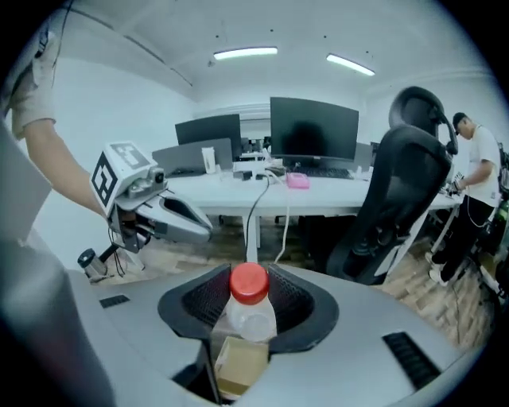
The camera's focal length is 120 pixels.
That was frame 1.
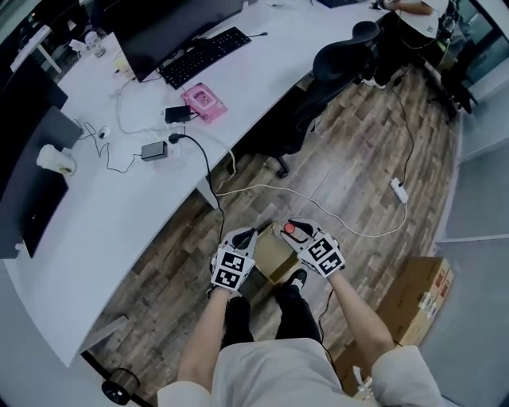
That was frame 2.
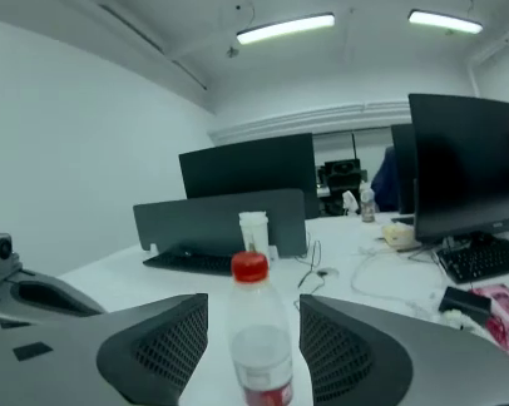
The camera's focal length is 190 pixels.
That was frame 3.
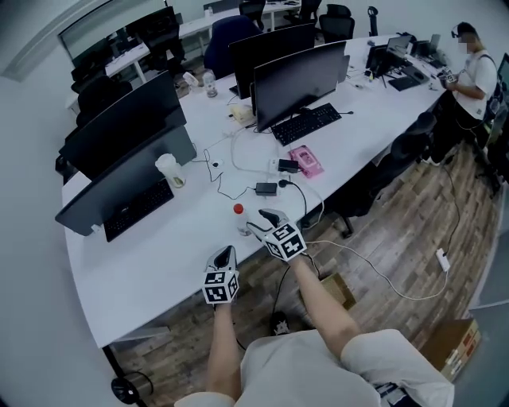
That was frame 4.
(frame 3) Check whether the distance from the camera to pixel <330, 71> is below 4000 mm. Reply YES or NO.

YES

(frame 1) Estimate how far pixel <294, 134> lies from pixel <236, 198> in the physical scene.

571 mm

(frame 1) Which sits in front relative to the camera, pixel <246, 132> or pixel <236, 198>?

pixel <236, 198>

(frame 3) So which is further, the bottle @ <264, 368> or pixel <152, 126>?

pixel <152, 126>

